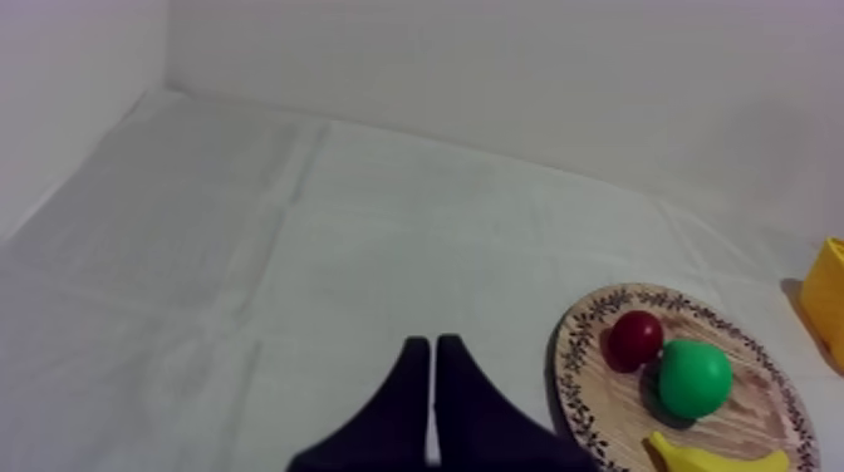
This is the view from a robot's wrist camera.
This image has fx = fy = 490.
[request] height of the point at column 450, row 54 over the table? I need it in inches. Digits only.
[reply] 4.9
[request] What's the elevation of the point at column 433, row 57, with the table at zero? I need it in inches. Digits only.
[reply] 4.5
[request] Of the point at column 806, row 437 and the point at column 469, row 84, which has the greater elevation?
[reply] point at column 469, row 84
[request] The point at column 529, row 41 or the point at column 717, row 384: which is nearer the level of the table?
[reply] point at column 717, row 384
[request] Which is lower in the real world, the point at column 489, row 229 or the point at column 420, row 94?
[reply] point at column 489, row 229
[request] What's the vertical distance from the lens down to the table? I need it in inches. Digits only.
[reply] 11.2
